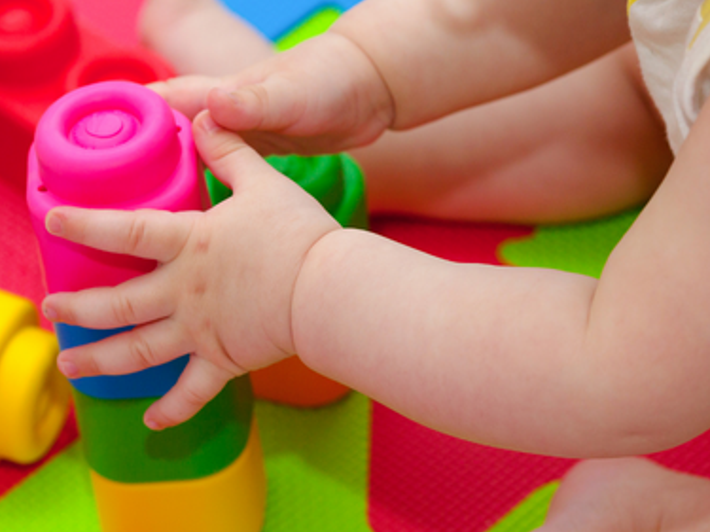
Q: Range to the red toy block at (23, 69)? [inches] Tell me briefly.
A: Depth: 22.8 inches.
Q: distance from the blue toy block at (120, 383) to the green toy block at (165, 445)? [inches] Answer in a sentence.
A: That's roughly 1.0 inches.
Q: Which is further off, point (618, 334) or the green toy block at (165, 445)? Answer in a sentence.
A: The green toy block at (165, 445) is farther.
